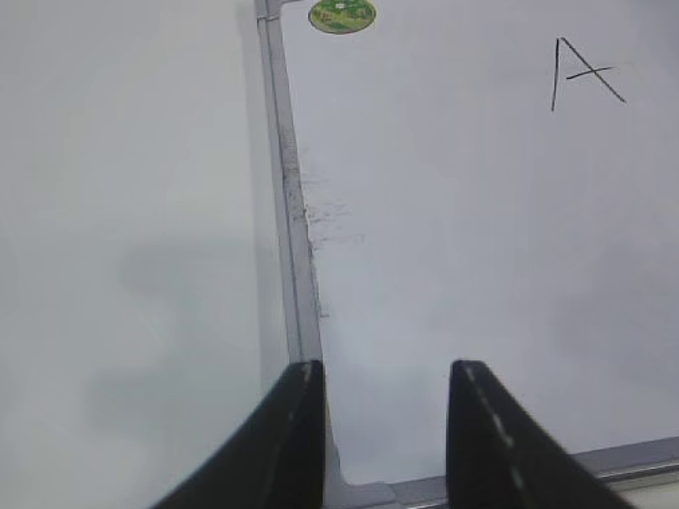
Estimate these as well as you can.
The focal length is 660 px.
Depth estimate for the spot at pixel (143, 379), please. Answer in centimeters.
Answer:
36.6 cm
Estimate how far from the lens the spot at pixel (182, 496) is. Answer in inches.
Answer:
3.0 in
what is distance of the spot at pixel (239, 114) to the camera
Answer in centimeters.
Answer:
49.3 cm
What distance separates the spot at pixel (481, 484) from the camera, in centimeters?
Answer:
9.1 cm
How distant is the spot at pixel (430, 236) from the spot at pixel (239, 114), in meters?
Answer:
0.185 m
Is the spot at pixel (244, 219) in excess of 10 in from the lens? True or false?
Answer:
true
